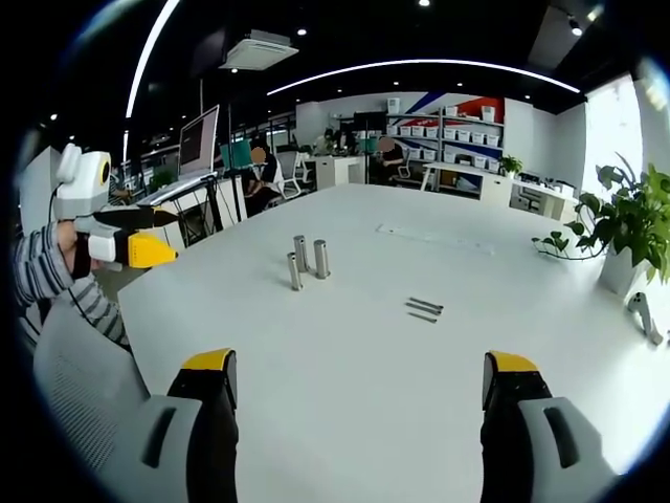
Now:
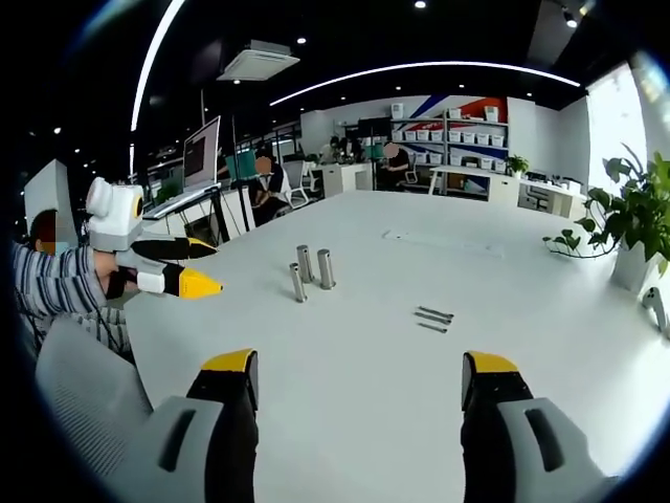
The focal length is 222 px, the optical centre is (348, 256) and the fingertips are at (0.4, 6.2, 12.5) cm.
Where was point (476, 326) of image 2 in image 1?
[467, 320]
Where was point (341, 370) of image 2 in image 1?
[336, 357]
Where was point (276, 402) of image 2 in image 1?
[269, 395]
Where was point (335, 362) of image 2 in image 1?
[330, 349]
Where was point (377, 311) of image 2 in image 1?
[370, 302]
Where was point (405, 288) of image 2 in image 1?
[397, 282]
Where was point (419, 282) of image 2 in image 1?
[410, 276]
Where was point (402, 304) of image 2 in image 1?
[394, 296]
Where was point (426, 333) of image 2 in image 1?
[417, 324]
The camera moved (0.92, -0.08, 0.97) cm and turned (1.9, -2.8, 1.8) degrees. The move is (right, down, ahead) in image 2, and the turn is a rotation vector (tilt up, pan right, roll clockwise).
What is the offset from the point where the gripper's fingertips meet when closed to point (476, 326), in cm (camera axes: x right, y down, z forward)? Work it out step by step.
Same point in image 1: (467, 320)
Lens distortion: too large to triangulate
Depth ≈ 25.0 cm
Right of the camera ≈ 17.0 cm
Down from the camera ≈ 9.3 cm
From the fingertips = (right, down, depth) - fingertips = (17.0, 9.3, 25.0) - (0.4, 6.2, 12.5) = (16.6, 3.1, 12.5) cm
Between the fingers? no
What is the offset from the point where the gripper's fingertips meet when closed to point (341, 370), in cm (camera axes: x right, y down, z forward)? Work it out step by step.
Same point in image 1: (336, 357)
Lens distortion: small
With the camera's turn undone = (336, 357) rotated by (-1.9, 2.8, -1.8) degrees = (350, 366)
Disparity in x = 350 - 341 = 9 px, too small to triangulate
Depth ≈ 21.8 cm
Right of the camera ≈ -0.8 cm
Down from the camera ≈ 12.3 cm
From the fingertips = (right, down, depth) - fingertips = (-0.8, 12.3, 21.8) - (0.4, 6.2, 12.5) = (-1.2, 6.1, 9.3) cm
Between the fingers? no
